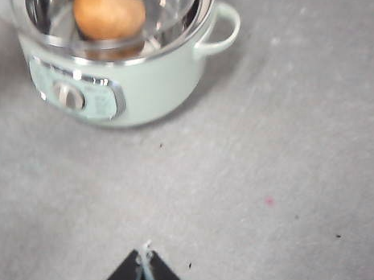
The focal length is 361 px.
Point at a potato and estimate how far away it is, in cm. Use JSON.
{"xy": [110, 16], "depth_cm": 45.5}
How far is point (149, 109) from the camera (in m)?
0.455
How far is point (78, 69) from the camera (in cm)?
38.7
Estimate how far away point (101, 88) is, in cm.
40.1
